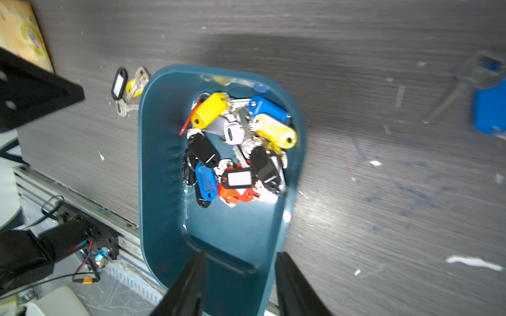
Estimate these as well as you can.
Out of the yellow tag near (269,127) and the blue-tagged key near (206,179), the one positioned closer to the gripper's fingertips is the yellow tag.
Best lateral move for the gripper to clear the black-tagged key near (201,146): right.
